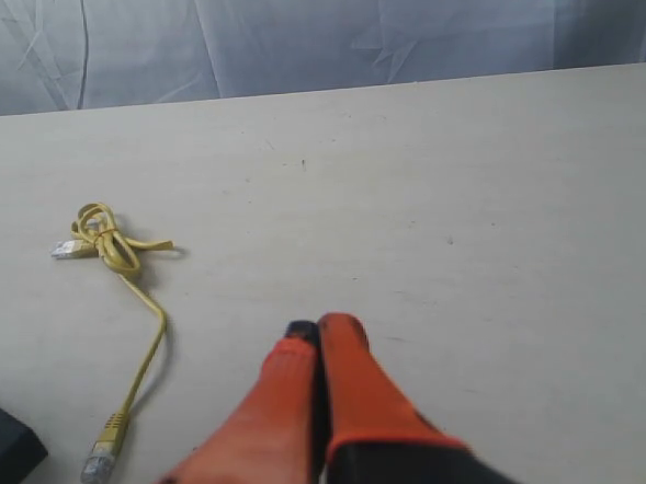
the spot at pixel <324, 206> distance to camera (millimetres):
457
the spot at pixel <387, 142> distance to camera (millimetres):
530
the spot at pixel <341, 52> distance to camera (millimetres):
737
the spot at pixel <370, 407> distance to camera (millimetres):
82
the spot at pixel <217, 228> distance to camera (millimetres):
447
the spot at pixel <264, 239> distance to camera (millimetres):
428
